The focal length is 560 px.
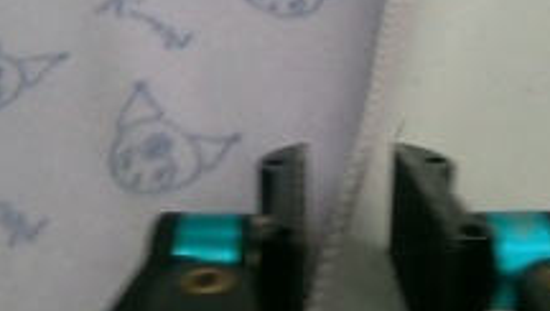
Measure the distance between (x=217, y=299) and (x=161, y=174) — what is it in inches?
1.92

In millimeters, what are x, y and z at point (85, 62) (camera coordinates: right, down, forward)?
(-46, -23, 137)

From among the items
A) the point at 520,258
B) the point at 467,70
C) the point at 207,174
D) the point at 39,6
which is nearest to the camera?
the point at 520,258

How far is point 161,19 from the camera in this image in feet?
0.498

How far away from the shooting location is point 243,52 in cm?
14.0

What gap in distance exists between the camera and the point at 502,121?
0.123 metres

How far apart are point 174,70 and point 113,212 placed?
4.2 cm

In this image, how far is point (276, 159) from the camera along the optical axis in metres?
0.094

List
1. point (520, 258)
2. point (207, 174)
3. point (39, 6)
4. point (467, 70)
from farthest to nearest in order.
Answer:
point (39, 6) > point (467, 70) > point (207, 174) > point (520, 258)

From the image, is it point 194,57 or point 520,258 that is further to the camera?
point 194,57

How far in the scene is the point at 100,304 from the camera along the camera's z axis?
3.79 inches

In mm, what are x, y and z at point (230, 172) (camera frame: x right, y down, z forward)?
(-9, 3, 110)

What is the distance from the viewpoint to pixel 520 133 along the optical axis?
121mm

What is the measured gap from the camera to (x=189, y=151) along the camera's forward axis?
0.113m

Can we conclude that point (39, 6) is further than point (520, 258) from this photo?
Yes

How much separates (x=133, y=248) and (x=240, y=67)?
2.03 inches

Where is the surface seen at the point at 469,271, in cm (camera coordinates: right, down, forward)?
(2.6, 1.5, 7.1)

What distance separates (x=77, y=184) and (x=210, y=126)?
29mm

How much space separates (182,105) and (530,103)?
0.079m

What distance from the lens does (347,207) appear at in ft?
0.324

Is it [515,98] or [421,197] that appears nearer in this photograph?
[421,197]

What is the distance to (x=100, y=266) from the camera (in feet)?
0.327

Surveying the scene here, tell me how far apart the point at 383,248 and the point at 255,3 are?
3.24 inches
